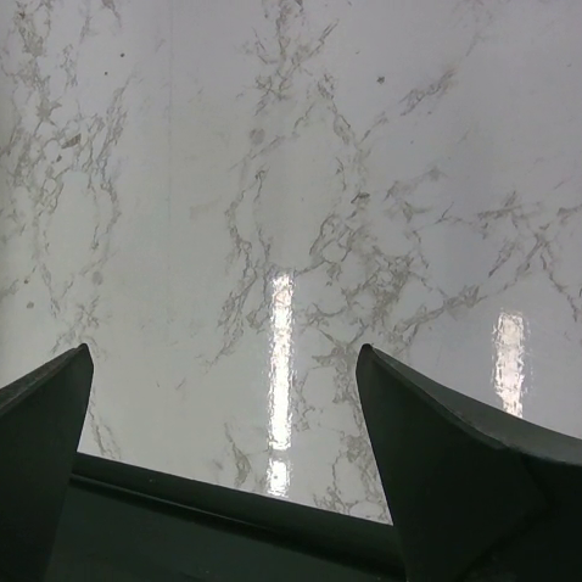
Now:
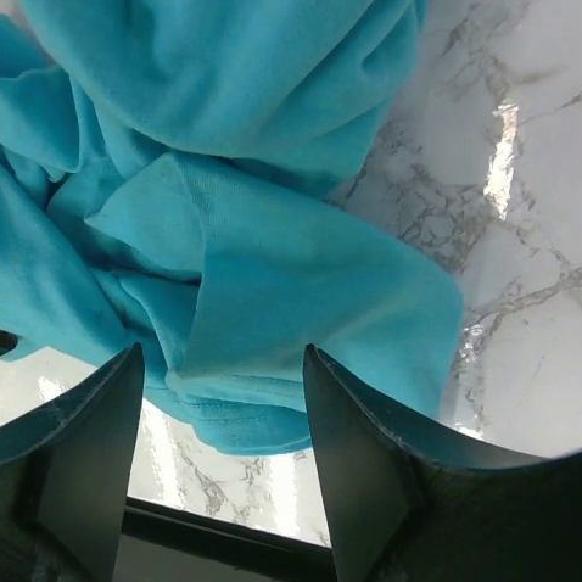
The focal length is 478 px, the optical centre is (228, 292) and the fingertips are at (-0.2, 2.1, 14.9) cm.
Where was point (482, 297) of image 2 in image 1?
[408, 314]
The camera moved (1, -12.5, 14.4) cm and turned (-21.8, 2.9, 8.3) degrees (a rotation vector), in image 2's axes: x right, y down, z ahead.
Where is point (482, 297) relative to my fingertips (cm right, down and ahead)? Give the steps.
Match in image 1: (408, 314)
Lens distortion: small
With the camera's turn undone = (408, 314) rotated by (21.8, -2.9, -8.3) degrees = (379, 101)
Parallax in y = 101 − 297 = -196 px
Pixels from centre = 101 − 292 = -191 px
Depth = (focal length × move down − pixels from centre × move ahead) / parallax = (478 × (-12.5) − (-191) × 14.4) / (-196) = (-5975 − (-2750.4)) / (-196) = -3224.6 / (-196) = 16.5 cm
Right of the camera = (x − centre x) × depth / focal length = (482 − 228) × 16.5 / 478 = 8.8 cm
Down from the camera = (y − centre y) × depth / focal length = (297 − 292) × 16.5 / 478 = 0.2 cm
Offset = (right, down, depth) − fingertips = (8.8, 0.2, 16.5) − (-0.2, 2.1, 14.9) = (9.0, -1.9, 1.6) cm
Is that point where the fingertips would close? no
